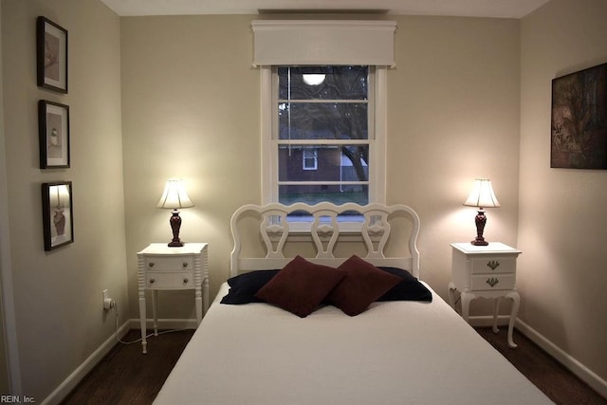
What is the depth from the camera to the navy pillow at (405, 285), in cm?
289.8
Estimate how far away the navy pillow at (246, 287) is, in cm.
293.8
